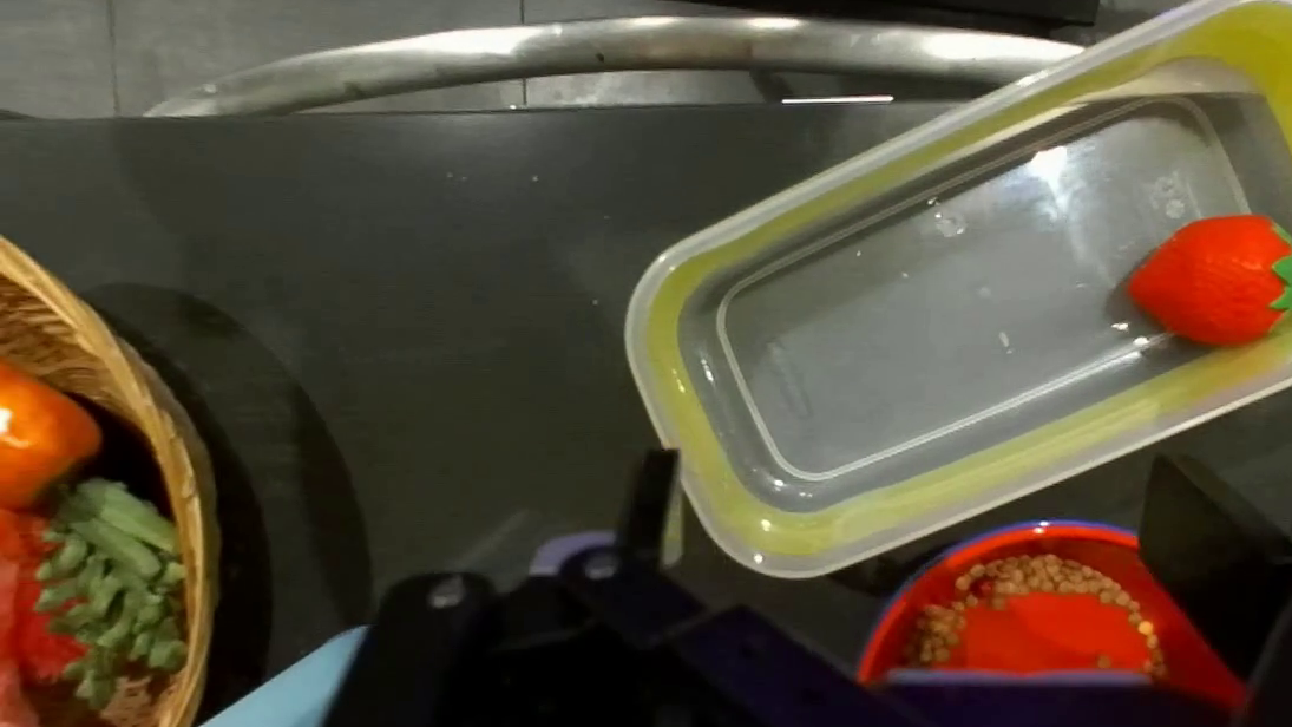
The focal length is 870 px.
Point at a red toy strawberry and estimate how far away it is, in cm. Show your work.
Location: (1220, 279)
Opposite edges: (1177, 231), (1269, 332)
Size in pixels = sqrt((1269 - 1177)^2 + (332 - 231)^2) = 137 px
Real size ≈ 4.3 cm
Distance = focal length * real size / size in pixels = 870 * 4.3 / 137 = 27.3 cm
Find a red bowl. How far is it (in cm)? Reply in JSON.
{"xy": [1025, 642], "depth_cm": 32.6}
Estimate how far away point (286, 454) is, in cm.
35.0
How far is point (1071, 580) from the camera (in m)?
0.320
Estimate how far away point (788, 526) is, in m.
0.301
